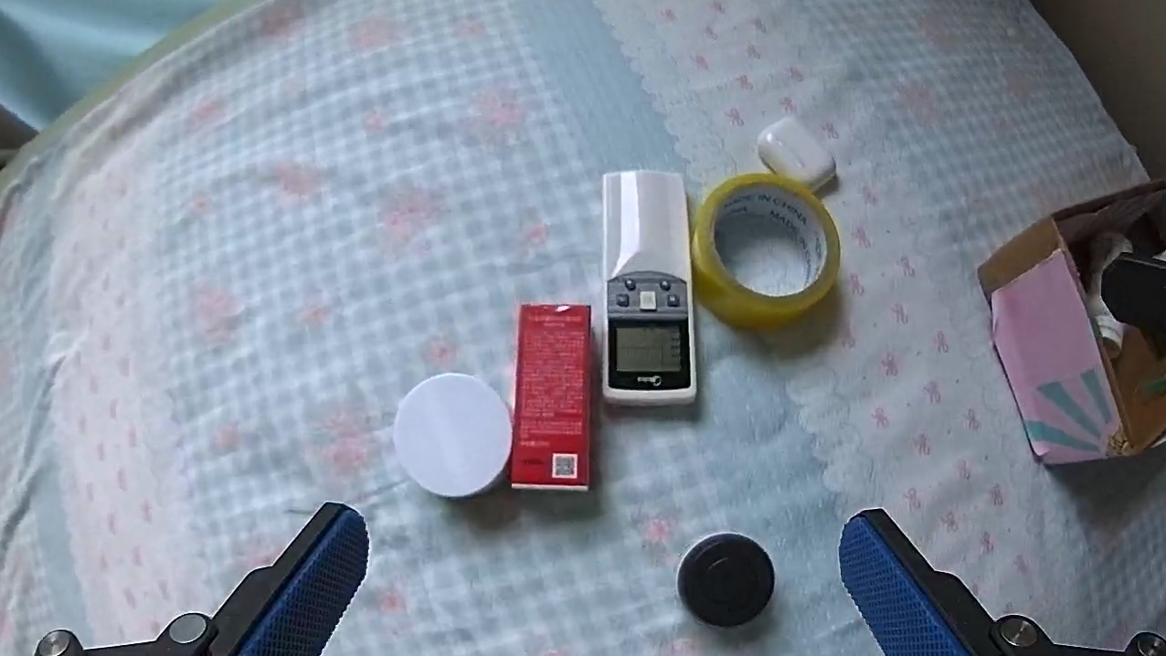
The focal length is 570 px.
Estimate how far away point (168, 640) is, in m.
0.06
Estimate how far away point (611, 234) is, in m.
0.35
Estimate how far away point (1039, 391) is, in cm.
32.3
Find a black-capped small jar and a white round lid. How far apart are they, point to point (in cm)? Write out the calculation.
Black-capped small jar: pixel (726, 580), depth ≈ 28.0 cm
White round lid: pixel (453, 434), depth ≈ 29.9 cm
Offset across the image ≈ 16.6 cm
Depth offset = 29.9 − 28.0 = 1.9 cm
Total distance = √(offset across the image² + depth offset²) = √(16.6² + 1.9²) = 16.7 cm
